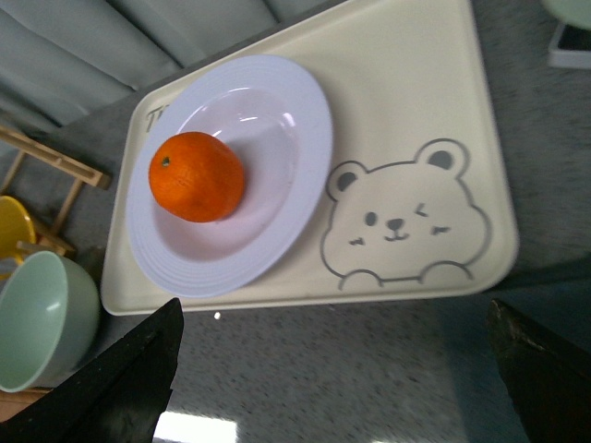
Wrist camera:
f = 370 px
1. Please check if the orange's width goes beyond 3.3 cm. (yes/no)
Yes
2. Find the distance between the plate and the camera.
About 30.3 cm
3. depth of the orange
About 28.7 cm
